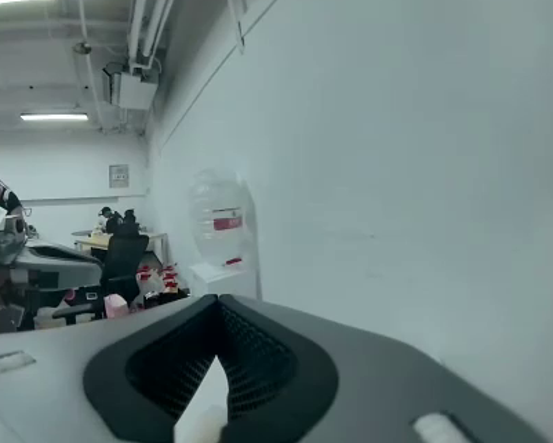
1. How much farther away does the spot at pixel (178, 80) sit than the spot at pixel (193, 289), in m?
approximately 0.80 m
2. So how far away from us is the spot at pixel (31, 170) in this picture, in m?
approximately 2.33 m
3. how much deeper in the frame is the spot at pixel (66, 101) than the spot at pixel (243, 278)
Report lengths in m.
approximately 1.13 m
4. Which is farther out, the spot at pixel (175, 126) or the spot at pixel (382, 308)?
the spot at pixel (175, 126)
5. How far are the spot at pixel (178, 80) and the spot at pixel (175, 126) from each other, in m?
approximately 0.54 m
